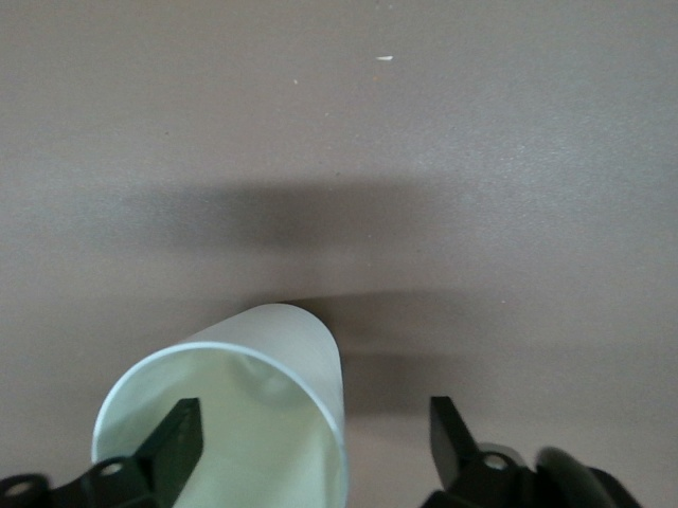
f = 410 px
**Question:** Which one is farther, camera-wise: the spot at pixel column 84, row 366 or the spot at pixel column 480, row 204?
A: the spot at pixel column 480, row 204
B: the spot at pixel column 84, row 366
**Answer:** B

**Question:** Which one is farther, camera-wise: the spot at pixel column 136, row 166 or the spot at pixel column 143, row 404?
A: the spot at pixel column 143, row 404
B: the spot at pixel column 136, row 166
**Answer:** B

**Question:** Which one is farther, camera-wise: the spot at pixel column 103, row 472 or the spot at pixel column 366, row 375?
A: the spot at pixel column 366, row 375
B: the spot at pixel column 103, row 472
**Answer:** A

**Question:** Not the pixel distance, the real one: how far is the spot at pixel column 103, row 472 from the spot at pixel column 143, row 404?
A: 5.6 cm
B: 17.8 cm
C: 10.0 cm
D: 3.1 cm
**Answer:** D

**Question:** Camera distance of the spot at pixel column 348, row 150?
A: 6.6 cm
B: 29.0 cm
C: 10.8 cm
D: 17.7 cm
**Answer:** D

